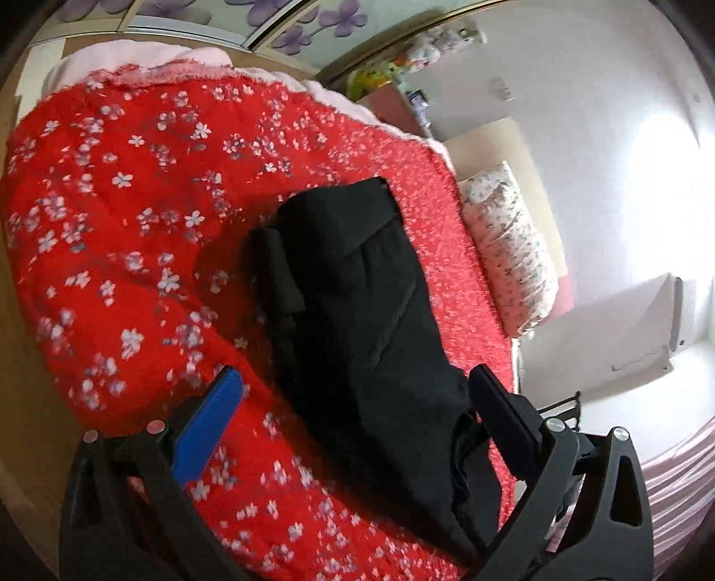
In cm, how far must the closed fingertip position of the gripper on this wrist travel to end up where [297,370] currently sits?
3.0

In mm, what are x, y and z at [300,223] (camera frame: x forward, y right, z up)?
(131, -28, 35)

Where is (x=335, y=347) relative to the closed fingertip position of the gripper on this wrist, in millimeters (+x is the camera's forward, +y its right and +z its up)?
(1, -10, 9)

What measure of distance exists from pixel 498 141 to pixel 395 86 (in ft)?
2.447

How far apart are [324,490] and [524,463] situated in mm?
124

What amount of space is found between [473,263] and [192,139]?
1.081m

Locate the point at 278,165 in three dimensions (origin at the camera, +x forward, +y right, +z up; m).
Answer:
(0.166, -0.053, 0.087)

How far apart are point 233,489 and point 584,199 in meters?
2.280

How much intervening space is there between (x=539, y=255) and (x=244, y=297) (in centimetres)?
139.6

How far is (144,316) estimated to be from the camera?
8.9 centimetres

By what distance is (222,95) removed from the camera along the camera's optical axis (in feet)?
0.416

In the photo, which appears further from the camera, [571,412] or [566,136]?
[571,412]

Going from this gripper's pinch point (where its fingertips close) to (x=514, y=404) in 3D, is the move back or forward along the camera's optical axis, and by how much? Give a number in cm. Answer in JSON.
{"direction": "back", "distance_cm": 5.1}

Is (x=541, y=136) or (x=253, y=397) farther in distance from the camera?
(x=541, y=136)

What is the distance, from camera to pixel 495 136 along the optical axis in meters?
1.425

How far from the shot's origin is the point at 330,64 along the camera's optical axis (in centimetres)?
140.9

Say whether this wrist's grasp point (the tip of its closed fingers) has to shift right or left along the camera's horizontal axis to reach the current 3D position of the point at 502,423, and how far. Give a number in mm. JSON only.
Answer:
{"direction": "right", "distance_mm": 52}

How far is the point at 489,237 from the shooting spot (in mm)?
1119

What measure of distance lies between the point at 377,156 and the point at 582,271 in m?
2.068

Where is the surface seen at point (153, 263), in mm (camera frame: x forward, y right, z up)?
(95, -89, 14)

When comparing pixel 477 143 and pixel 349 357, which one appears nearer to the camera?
pixel 349 357

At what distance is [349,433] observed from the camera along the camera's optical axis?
138mm

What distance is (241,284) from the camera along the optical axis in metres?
0.133

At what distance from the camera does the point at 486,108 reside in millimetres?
1410

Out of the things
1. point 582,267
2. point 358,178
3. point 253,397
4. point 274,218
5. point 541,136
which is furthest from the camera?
point 582,267

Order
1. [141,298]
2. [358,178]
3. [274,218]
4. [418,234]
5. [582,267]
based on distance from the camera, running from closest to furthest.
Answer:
1. [141,298]
2. [274,218]
3. [358,178]
4. [418,234]
5. [582,267]

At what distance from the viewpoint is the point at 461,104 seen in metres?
1.457
